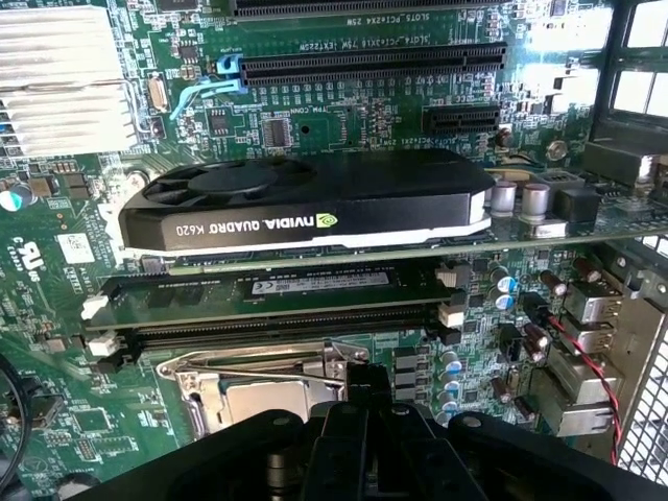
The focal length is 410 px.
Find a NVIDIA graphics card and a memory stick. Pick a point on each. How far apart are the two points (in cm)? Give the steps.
NVIDIA graphics card: at (303, 204), depth: about 9.2 cm
Memory stick: at (281, 283), depth: about 16.4 cm
Offset in the image plane: about 2.7 cm
Depth offset = 16.4 - 9.2 = 7.2 cm
Total distance = sqrt(offset in the image plane^2 + depth offset^2) = sqrt(2.7^2 + 7.2^2) = 7.7 cm
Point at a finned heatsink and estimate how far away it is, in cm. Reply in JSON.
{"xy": [63, 77], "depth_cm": 13.2}
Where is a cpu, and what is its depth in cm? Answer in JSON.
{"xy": [262, 401], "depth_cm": 20.1}
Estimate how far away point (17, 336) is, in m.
0.18
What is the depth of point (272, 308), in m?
0.15
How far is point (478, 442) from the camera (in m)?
0.09
